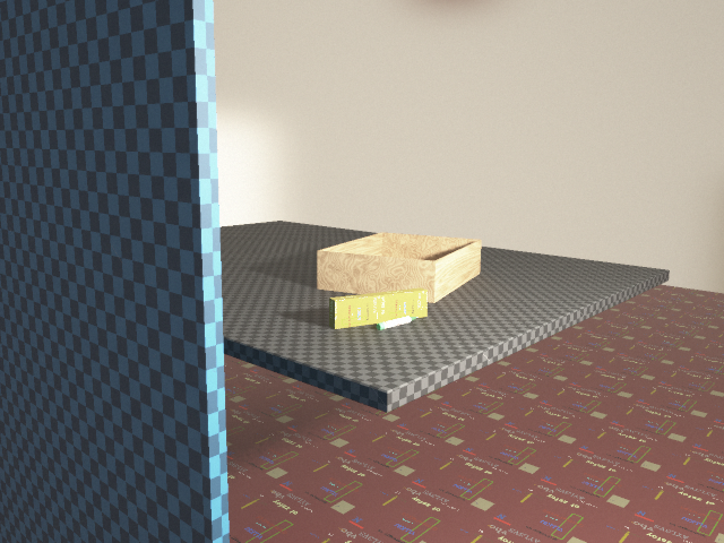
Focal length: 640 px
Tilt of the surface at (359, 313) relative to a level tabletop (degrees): 90
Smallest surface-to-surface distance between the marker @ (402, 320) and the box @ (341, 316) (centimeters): 1
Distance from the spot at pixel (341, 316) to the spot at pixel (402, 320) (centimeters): 11
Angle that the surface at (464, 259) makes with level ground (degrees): 90
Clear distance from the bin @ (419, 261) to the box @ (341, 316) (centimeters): 10
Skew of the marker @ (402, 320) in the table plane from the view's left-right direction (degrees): 43
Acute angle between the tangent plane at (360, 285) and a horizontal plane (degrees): 90
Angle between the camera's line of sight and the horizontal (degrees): 11
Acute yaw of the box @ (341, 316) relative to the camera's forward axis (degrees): 61
